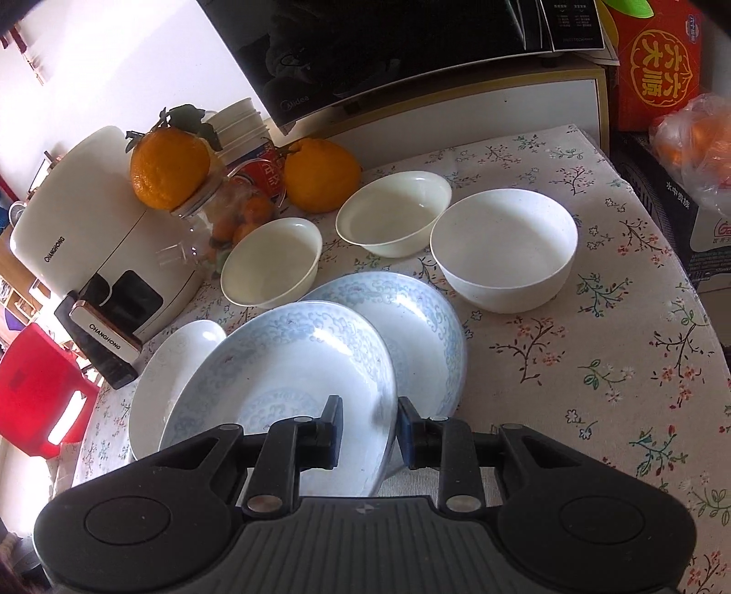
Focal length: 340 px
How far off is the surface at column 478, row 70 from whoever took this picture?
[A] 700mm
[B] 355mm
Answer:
B
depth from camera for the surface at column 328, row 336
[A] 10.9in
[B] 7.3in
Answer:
B
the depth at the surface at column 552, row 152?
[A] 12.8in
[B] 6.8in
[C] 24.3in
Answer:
A
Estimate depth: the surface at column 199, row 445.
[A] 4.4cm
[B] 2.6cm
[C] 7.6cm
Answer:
C
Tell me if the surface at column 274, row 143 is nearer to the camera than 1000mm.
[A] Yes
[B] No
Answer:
A
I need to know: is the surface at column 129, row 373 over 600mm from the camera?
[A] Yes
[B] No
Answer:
B
